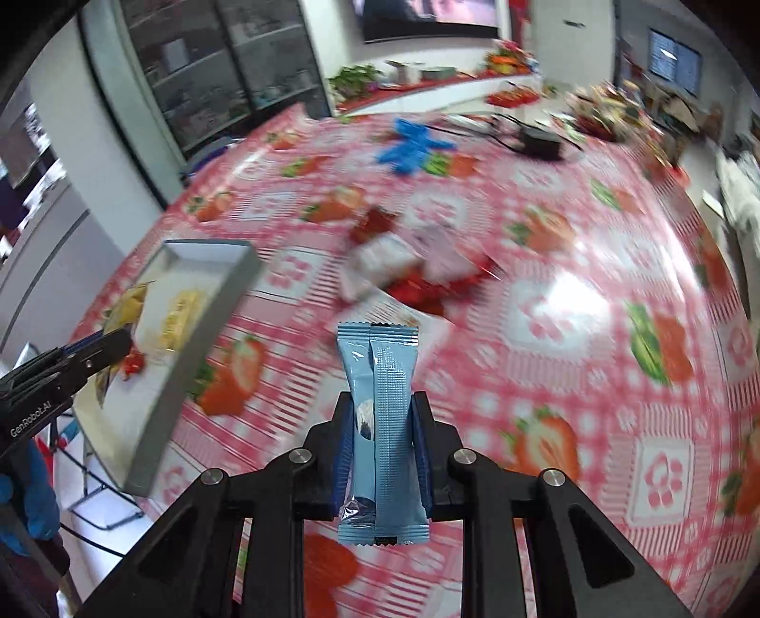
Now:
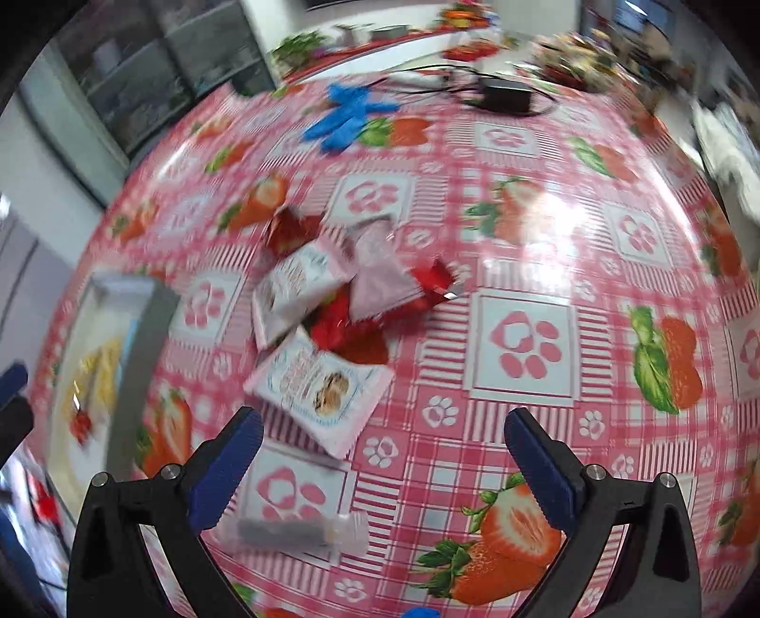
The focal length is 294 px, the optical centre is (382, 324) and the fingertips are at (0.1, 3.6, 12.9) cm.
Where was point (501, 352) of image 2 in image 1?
[531, 321]
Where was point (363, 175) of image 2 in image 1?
[427, 194]
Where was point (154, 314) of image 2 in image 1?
[242, 272]
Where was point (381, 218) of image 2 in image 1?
[443, 226]
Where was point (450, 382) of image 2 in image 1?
[493, 337]
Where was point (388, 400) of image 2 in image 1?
[446, 344]
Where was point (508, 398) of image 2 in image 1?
[536, 352]
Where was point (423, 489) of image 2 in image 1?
[471, 410]
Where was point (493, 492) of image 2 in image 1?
[524, 420]
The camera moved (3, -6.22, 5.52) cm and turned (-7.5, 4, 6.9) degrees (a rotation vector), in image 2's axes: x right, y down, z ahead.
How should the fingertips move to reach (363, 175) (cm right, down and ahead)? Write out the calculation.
In image 1: (427, 194)
Lens distortion: small
With the camera's turn undone = (427, 194) rotated by (7.5, -4, -6.9) degrees = (389, 142)
Shift in y = 142 - 175 = -33 px
Pixels from centre = 142 - 324 = -182 px
Depth = (focal length * move down - pixels from centre * move ahead) / shift = (294 * (-6.22) - (-182) * 5.52) / (-33) = (-1828.68 - (-1004.64)) / (-33) = -824.04 / (-33) = 25.0 cm
Right of the camera: about -1.8 cm
Down from the camera: about -14.0 cm
From the fingertips = (right, down, depth) - fingertips = (-1.8, -14.0, 25.0) - (0.1, 3.6, 12.9) = (-1.9, -17.6, 12.1) cm
Is that point where the fingertips would close? no
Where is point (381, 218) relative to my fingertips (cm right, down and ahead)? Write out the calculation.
In image 1: (443, 226)
Lens distortion: too large to triangulate
Estimated depth: about 22.3 cm
Right of the camera: about -0.1 cm
Down from the camera: about -8.3 cm
From the fingertips = (right, down, depth) - fingertips = (-0.1, -8.3, 22.3) - (0.1, 3.6, 12.9) = (-0.2, -11.9, 9.4) cm
Is that point where the fingertips would close? no
